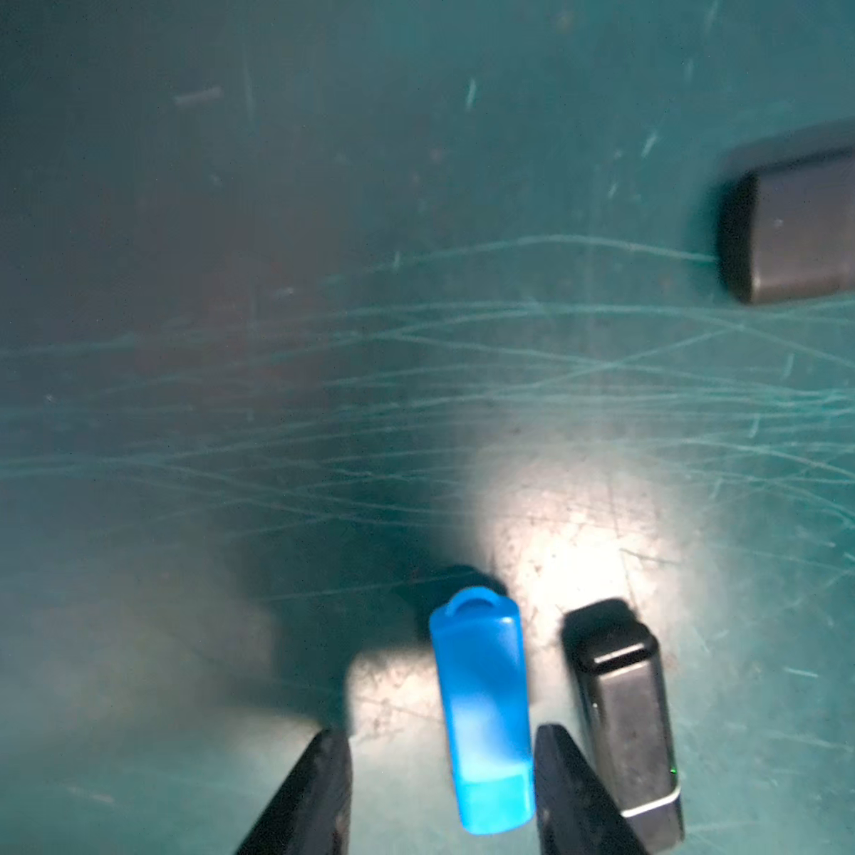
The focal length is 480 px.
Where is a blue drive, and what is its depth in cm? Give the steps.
Position in the image: (474, 625)
Edges: (445, 716), (527, 703)
Size in the image = √((527 − 445)² + (716 − 703)²) = 83 px
Real size ≈ 1.6 cm
Distance = focal length × real size / size in the image = 480 × 1.6 / 83 = 9.3 cm
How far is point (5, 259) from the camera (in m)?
0.070
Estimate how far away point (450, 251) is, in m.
0.075
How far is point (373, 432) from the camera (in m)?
0.082
